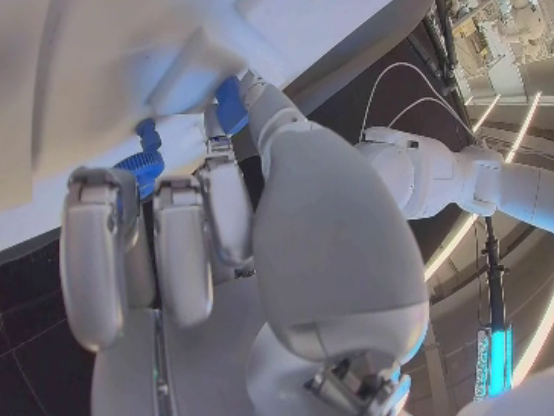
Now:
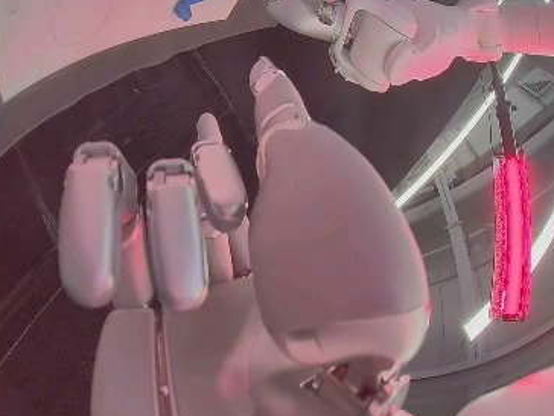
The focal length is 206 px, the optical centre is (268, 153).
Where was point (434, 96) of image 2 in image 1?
[419, 233]
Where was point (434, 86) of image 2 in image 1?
[420, 223]
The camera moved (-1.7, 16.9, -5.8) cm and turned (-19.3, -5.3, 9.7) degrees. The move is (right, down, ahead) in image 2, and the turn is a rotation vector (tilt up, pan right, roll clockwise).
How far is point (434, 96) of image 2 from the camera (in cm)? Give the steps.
Same point in image 1: (419, 233)
Lens distortion: too large to triangulate
Depth ~ 101.4 cm
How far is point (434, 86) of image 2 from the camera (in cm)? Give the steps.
Same point in image 1: (420, 223)
Lens distortion: too large to triangulate
Depth ~ 99.4 cm
